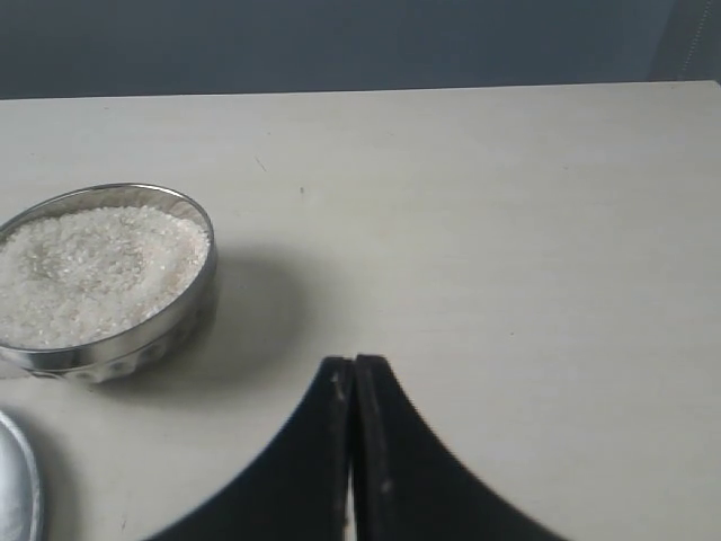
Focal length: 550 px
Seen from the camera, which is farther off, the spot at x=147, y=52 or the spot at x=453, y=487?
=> the spot at x=147, y=52
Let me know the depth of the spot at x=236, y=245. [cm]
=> about 42.2 cm
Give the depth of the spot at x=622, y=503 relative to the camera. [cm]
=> about 27.6 cm
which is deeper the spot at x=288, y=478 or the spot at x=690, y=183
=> the spot at x=690, y=183
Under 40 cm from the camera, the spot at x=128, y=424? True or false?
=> true
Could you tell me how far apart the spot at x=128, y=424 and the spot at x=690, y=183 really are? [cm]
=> about 46.0 cm
